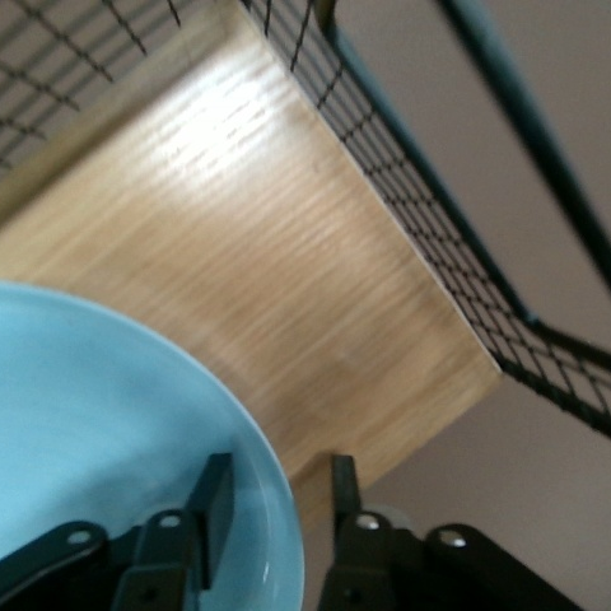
Input: Based on this wrist cam shot, is the plate at pixel [60, 421] left of where the TCP is now? Return JSON.
Output: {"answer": true}
